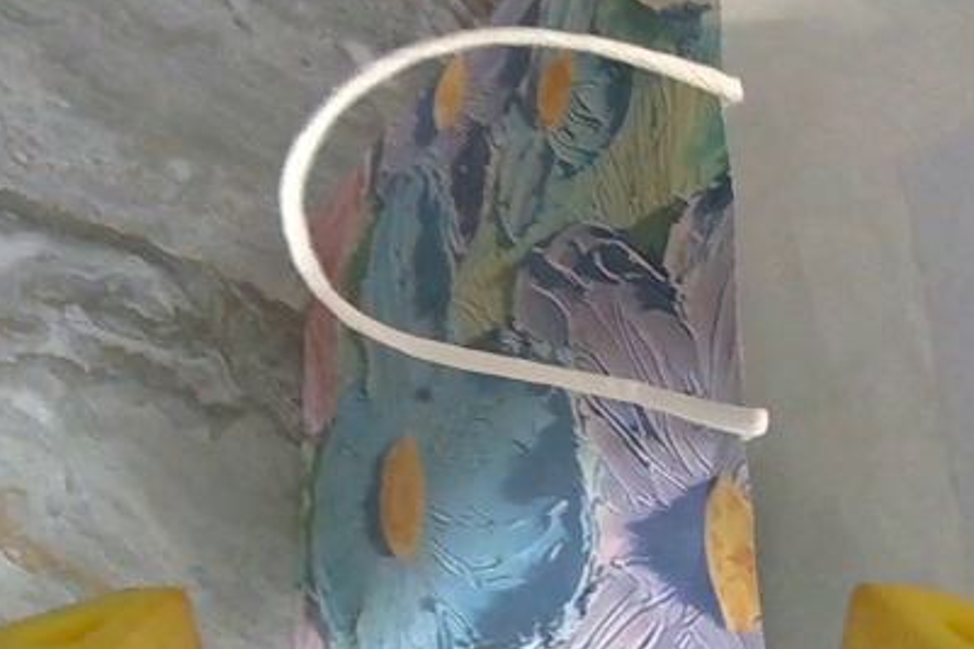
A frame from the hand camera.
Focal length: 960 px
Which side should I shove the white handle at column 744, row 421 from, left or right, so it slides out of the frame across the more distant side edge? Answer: right
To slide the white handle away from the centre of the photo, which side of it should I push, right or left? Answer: left
